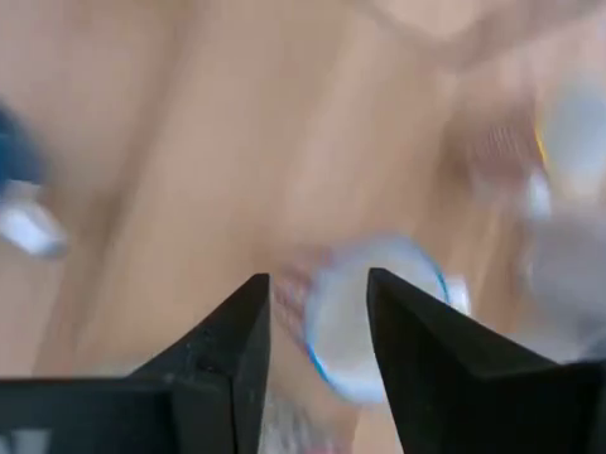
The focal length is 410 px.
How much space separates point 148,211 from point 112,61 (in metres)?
0.117

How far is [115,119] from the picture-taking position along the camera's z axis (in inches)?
11.88

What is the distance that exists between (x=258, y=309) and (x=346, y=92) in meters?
0.312

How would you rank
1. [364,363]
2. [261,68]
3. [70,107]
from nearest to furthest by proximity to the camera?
[364,363] < [70,107] < [261,68]

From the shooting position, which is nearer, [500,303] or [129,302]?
[129,302]

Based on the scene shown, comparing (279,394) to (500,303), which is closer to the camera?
(279,394)

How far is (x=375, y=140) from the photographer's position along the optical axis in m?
0.372

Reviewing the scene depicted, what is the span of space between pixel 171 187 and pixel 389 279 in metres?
0.253

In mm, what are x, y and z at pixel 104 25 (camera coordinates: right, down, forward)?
(-150, -152, 297)

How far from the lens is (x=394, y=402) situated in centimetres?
8.8

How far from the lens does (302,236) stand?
1.158ft

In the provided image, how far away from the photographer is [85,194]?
0.296 metres

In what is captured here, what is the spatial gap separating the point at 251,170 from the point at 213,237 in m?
0.063

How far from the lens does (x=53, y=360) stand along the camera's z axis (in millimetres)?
293

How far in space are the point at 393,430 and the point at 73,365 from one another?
0.947 ft

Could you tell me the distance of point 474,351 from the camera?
0.064 m

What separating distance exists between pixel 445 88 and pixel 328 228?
17.5cm

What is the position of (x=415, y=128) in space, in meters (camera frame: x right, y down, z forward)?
(0.103, -0.091, 0.385)

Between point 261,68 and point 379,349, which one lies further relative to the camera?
point 261,68

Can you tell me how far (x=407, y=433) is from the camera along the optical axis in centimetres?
8.3

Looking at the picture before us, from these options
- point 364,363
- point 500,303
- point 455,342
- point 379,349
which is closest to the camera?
point 455,342

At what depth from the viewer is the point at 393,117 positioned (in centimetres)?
37.6

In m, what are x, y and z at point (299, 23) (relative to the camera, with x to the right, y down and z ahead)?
(-0.003, -0.171, 0.344)
